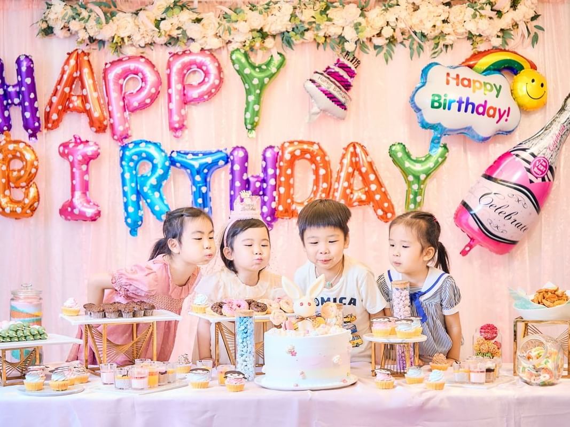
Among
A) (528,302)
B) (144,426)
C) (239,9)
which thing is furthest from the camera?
(239,9)

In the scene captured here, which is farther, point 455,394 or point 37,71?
point 37,71

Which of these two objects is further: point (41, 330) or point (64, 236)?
point (64, 236)

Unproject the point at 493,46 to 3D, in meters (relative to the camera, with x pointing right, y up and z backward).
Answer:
(1.34, 1.07, -4.56)

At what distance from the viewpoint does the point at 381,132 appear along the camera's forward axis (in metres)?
4.67

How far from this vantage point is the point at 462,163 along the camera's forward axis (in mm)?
4652

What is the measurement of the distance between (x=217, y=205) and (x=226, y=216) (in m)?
0.09

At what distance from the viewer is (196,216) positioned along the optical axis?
3.25 meters

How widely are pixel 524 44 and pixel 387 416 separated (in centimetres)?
307

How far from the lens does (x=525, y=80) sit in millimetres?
4461

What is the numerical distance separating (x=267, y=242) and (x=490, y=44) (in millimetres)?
2340

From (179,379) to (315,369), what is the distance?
538 mm

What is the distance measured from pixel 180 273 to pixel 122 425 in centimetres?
108

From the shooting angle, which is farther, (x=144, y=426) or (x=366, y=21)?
(x=366, y=21)

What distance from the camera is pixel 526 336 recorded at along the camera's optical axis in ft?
9.08

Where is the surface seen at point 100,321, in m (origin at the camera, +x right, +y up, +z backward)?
(-0.70, -0.41, -2.70)

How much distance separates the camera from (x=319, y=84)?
4.45 m

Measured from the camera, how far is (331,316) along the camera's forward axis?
2.67 m

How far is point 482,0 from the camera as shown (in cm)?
451

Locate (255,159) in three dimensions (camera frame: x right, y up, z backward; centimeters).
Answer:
(-20, 36, -467)

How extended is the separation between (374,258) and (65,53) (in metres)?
2.42

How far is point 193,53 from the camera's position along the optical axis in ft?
14.9

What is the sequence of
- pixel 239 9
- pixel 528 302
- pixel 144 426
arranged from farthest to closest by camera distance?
pixel 239 9 → pixel 528 302 → pixel 144 426
